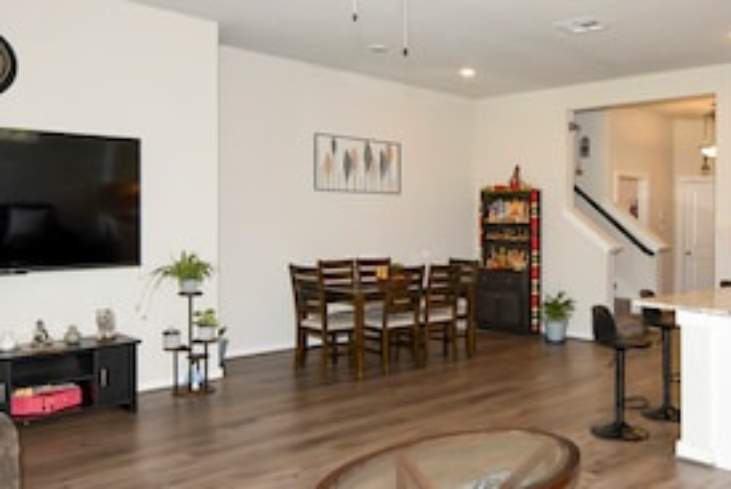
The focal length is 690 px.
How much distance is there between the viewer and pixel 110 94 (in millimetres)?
5395

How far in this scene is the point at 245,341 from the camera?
6994 millimetres

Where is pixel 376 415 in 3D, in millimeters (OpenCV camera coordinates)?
(120, 1168, 4897)

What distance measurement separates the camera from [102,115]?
17.6ft

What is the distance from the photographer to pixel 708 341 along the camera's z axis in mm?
3647

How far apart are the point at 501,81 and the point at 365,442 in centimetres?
467

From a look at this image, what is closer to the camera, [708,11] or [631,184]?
[708,11]

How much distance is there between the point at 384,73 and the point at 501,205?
2.22 meters

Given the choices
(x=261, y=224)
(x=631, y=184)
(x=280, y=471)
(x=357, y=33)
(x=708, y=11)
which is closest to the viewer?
(x=280, y=471)

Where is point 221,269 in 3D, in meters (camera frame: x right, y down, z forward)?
(-1.27, 0.21, 6.79)

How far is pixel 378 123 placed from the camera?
25.8ft

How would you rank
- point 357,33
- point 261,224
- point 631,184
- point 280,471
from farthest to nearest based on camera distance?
1. point 631,184
2. point 261,224
3. point 357,33
4. point 280,471

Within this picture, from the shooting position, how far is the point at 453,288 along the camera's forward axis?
6.83 metres

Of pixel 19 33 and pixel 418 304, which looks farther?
pixel 418 304

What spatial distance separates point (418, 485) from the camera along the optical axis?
2461mm

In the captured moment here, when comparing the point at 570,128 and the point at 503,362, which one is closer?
the point at 503,362

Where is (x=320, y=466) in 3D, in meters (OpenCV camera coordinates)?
(-0.21, 1.20, 3.95)

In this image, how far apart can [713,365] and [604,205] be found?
18.3ft

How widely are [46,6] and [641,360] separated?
5.68 meters

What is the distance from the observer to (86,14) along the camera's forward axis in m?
5.24

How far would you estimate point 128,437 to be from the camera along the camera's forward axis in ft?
15.2

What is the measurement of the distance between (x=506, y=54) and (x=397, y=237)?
2658 mm

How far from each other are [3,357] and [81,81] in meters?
1.95
